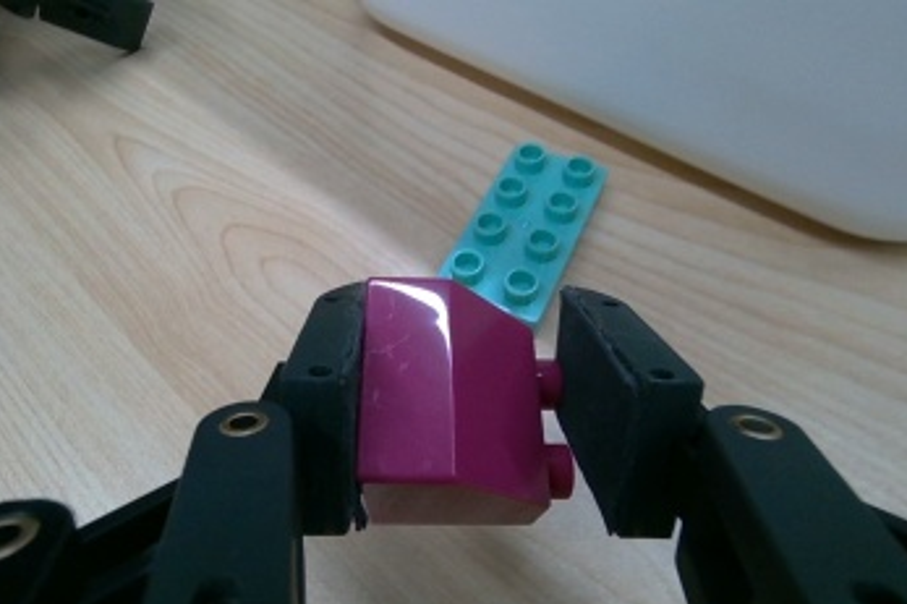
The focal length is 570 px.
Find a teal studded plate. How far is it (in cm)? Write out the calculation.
Position in the image: (526, 228)
Edges: (484, 199), (573, 249)
Size in the image = √((573 - 484)² + (249 - 199)²) = 102 px
Physical size ≈ 3.1 cm
Depth = focal length × physical size / size in the image = 570 × 3.1 / 102 = 17.3 cm
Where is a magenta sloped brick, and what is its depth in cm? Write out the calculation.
Position in the image: (443, 398)
Edges: (463, 288), (463, 524)
Size in the image = 524 - 288 = 236 px
Physical size ≈ 3.8 cm
Depth = focal length × physical size / size in the image = 570 × 3.8 / 236 = 9.2 cm
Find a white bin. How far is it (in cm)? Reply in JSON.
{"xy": [714, 90], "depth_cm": 15.6}
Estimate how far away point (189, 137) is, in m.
0.222
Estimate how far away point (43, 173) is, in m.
0.218
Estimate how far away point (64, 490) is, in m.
0.147
